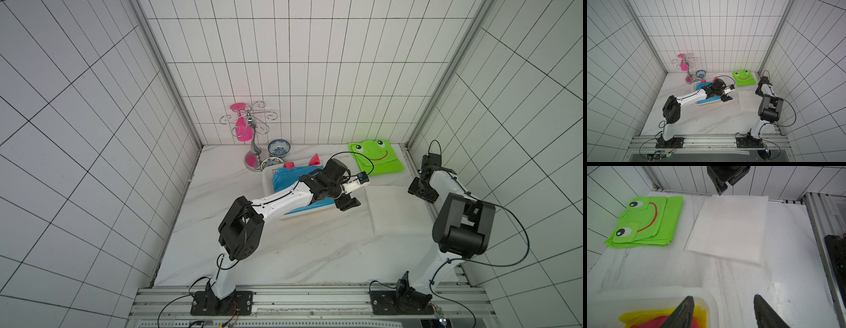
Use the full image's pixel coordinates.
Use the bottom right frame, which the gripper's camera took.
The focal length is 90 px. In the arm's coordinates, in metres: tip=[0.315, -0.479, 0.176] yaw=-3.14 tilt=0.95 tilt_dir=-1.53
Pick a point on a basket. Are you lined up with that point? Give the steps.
Basket: pixel (650, 293)
Where the gripper would land, going straight down: (722, 297)
Error right in the image ~ -0.124 m
Error up in the image ~ 0.007 m
Image right, in the arm's axes = (cos(yaw), sin(yaw)) = (cos(-3.14), sin(-3.14)) = (-1.000, -0.002)
Image up, in the arm's axes = (-sin(yaw), cos(yaw)) = (0.002, -1.000)
Move = error right * image right + error up * image up = -0.124 * (-1.000, -0.002) + 0.007 * (0.002, -1.000) = (0.124, -0.007) m
Target = tip + move = (0.315, -0.479) + (0.124, -0.007) = (0.439, -0.486) m
Length of the move = sqrt(0.124**2 + (-0.007)**2) = 0.124 m
Lined up (within 0.02 m)? 0.124 >= 0.02, so no
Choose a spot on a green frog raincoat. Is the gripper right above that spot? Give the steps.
Green frog raincoat: pixel (650, 222)
Where the gripper would land, going straight down: (722, 297)
Error right in the image ~ -0.257 m
Error up in the image ~ 0.226 m
Image right, in the arm's axes = (cos(yaw), sin(yaw)) = (cos(-3.14), sin(-3.14)) = (-1.000, -0.002)
Image up, in the arm's axes = (-sin(yaw), cos(yaw)) = (0.002, -1.000)
Move = error right * image right + error up * image up = -0.257 * (-1.000, -0.002) + 0.226 * (0.002, -1.000) = (0.257, -0.225) m
Target = tip + move = (0.315, -0.479) + (0.257, -0.225) = (0.572, -0.704) m
Length of the move = sqrt(0.257**2 + (-0.225)**2) = 0.342 m
Lined up (within 0.02 m)? 0.342 >= 0.02, so no
